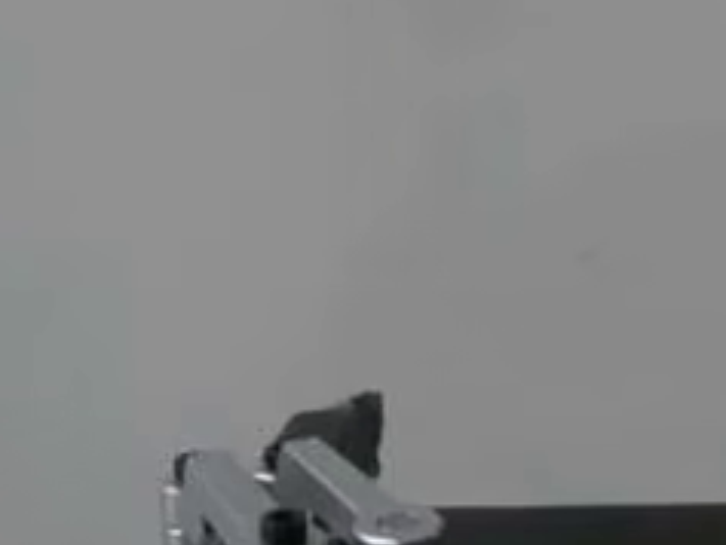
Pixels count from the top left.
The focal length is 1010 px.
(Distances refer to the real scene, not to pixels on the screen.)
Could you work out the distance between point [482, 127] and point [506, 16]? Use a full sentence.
Taking depth into account, point [482, 127] and point [506, 16] are 2.4 inches apart.

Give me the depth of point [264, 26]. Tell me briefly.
In camera coordinates, point [264, 26] has a depth of 22.0 inches.

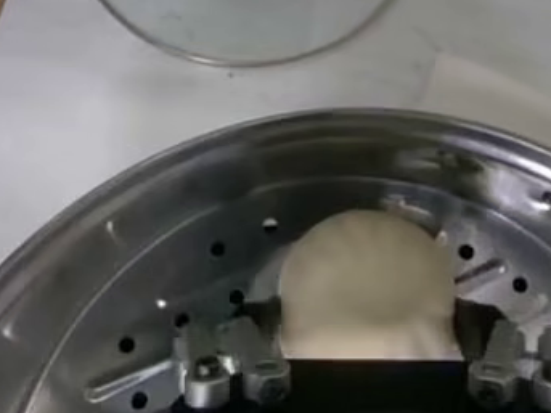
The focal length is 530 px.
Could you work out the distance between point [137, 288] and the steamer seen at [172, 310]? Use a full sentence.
Taking depth into account, point [137, 288] and the steamer seen at [172, 310] are 0.8 inches apart.

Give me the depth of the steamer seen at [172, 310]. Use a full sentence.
In camera coordinates, the steamer seen at [172, 310] has a depth of 10.3 inches.

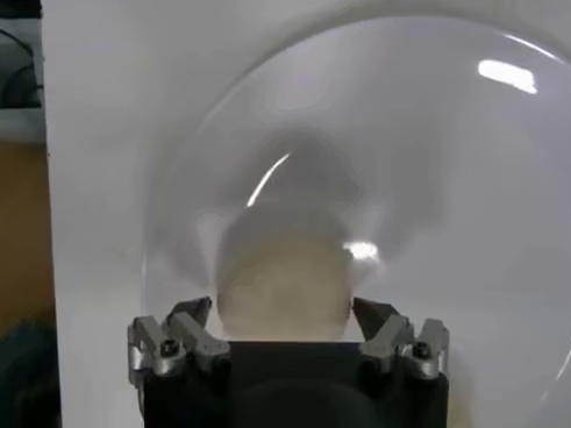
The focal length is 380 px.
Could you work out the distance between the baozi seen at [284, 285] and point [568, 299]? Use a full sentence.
Taking depth into account, the baozi seen at [284, 285] and point [568, 299] are 7.1 inches apart.

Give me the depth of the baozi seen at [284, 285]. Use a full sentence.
In camera coordinates, the baozi seen at [284, 285] has a depth of 9.6 inches.

